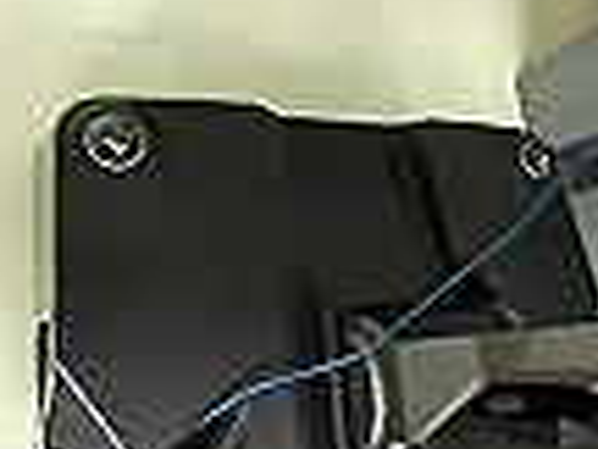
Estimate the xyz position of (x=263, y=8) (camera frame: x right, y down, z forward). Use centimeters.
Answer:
(-6.6, -39.7, 91.8)

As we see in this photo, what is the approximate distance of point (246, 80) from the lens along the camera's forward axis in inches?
34.45

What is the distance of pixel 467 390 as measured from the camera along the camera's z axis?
13.55 inches

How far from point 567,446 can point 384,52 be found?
34.91 inches

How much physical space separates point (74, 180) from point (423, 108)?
0.746 metres

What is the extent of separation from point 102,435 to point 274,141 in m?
0.313

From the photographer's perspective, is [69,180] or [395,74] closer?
[69,180]

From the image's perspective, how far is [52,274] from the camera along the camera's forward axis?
1.419 feet

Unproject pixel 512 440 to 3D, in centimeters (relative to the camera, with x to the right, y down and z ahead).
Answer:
(12.2, 12.4, 28.6)

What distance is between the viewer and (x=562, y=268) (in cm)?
64.4

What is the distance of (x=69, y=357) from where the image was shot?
0.420m

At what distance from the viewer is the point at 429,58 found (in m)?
1.047

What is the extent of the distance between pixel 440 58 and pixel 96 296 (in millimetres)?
886

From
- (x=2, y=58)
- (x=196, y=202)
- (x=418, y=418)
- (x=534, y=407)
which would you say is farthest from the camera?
(x=2, y=58)

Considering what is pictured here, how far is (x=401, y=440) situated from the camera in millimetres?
393

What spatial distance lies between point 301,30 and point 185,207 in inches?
23.10

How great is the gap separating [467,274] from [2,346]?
1.911ft

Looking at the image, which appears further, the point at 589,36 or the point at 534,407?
the point at 589,36

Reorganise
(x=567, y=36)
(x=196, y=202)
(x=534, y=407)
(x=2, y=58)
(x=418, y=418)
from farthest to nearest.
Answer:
(x=567, y=36), (x=2, y=58), (x=196, y=202), (x=418, y=418), (x=534, y=407)

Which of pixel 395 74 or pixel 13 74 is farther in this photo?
pixel 395 74

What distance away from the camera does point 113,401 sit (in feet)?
1.374

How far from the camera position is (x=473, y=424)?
32.8 centimetres

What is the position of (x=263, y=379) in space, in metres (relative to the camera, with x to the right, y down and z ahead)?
(-0.032, 0.137, 0.449)
